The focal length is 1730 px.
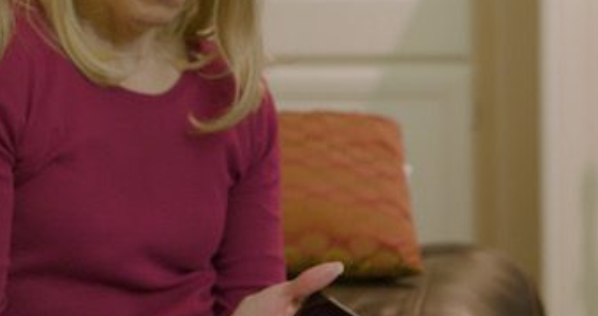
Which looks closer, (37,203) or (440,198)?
(37,203)

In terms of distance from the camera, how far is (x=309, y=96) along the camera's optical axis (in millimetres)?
3533

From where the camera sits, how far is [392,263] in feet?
7.99

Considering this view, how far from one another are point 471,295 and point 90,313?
845mm

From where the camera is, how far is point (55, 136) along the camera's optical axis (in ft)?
5.07

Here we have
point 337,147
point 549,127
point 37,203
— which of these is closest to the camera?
point 37,203

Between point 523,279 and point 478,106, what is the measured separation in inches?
40.5

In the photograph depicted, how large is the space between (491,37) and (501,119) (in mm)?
162

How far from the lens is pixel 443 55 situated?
348cm

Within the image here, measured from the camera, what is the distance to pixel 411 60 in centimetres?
350

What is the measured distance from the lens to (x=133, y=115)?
63.1 inches

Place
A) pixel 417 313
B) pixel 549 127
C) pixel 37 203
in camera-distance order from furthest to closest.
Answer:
pixel 549 127 > pixel 417 313 > pixel 37 203

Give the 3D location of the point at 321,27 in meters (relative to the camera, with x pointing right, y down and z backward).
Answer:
(0.05, -0.26, -3.50)

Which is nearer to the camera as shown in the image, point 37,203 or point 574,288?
point 37,203

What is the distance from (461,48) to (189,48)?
5.93ft

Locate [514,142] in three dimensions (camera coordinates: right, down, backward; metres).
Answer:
(0.43, -0.03, -3.47)

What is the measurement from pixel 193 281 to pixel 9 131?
0.26 m

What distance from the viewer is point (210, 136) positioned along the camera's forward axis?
1667 millimetres

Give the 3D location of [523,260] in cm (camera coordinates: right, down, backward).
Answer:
(45, 20, -350)

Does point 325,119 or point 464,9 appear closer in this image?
point 325,119

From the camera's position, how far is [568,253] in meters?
3.28

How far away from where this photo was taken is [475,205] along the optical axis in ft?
11.7

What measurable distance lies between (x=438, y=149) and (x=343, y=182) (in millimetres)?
997
